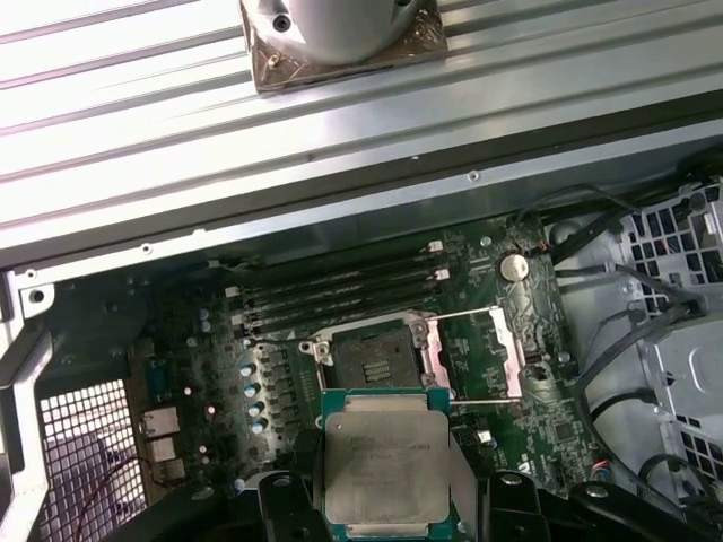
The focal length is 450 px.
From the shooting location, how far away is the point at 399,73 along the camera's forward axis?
36.4cm

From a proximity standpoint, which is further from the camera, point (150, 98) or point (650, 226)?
point (150, 98)

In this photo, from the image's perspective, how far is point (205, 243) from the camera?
0.185m

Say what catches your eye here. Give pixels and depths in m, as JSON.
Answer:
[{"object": "cpu cover", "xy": [480, 351], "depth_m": 0.324}]

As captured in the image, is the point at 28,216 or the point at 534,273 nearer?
the point at 534,273

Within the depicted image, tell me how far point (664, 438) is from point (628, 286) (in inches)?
4.61

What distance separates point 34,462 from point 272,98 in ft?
0.969

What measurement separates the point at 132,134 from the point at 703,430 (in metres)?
0.479

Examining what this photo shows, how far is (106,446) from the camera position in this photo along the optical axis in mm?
260

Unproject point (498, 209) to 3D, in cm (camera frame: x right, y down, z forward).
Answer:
(9.8, -4.7, 31.3)

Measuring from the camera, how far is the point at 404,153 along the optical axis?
35.5cm

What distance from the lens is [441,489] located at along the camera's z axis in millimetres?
153

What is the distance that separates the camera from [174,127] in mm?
369

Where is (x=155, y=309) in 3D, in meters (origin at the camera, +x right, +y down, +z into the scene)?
(-0.151, 0.025, 0.332)

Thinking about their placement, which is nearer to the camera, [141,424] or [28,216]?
[141,424]

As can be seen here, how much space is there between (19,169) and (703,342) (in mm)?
498

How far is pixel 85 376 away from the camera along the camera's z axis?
9.97 inches

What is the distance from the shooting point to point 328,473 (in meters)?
0.153
